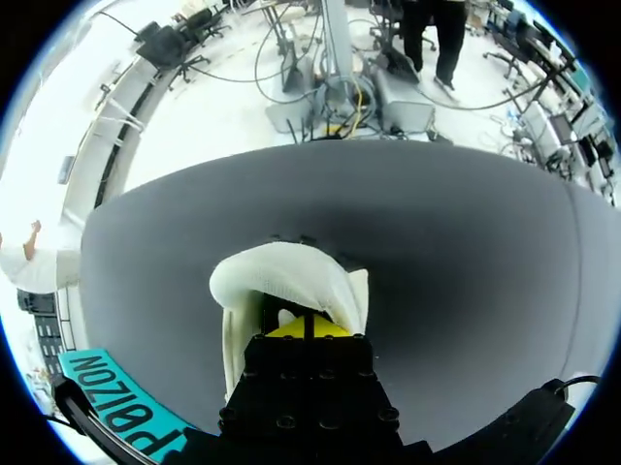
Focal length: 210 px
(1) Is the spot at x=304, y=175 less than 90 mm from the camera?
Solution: No
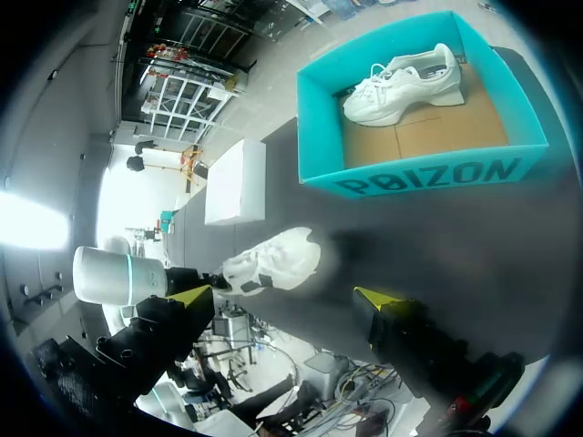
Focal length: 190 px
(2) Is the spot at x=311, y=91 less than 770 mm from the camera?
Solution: Yes
